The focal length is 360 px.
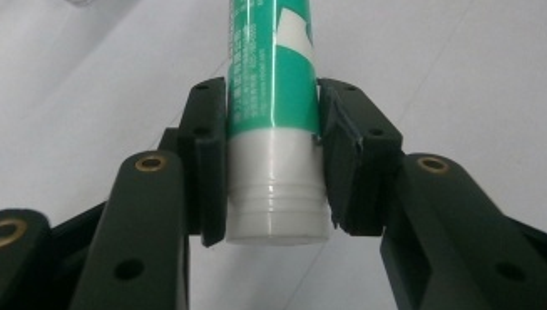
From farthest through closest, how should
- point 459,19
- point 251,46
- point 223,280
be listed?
point 459,19 → point 223,280 → point 251,46

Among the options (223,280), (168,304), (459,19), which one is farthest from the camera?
(459,19)

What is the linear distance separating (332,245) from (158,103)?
0.356 ft

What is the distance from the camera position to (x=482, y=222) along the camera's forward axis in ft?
0.212

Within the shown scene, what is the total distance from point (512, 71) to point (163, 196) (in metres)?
0.204

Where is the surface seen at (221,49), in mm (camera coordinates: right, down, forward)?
(-28, -57, 194)

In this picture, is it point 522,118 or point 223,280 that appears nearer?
point 223,280

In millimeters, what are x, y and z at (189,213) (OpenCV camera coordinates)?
(-19, 13, 81)

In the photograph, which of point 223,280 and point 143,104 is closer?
point 223,280

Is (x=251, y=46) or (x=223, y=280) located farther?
(x=223, y=280)

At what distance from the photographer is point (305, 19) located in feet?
0.320

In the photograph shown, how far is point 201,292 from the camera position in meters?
0.151

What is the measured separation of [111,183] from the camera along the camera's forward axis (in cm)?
16.5

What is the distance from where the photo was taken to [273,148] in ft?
0.277

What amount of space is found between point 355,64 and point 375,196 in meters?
0.128

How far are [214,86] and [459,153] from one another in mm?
133

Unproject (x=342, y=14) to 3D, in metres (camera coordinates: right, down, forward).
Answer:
(0.038, -0.080, 0.206)

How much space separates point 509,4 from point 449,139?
0.098 meters

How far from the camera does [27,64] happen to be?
185 millimetres

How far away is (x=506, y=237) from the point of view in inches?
2.44

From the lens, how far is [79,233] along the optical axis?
6.9 centimetres

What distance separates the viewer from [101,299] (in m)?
0.047

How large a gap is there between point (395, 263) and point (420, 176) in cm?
1.9
